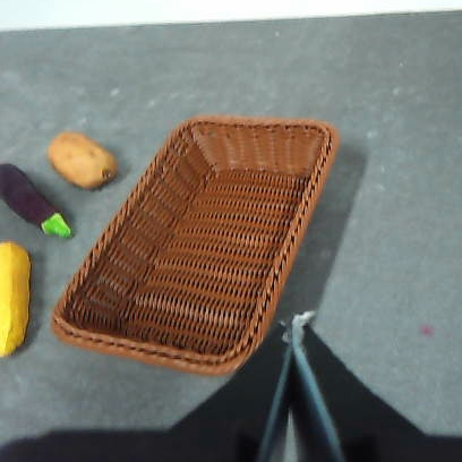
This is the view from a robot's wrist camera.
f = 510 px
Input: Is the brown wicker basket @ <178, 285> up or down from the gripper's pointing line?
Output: Down.
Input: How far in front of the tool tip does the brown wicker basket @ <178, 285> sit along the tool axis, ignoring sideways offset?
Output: 33.7 cm.
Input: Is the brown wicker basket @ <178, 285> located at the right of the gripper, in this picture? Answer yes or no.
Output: No.
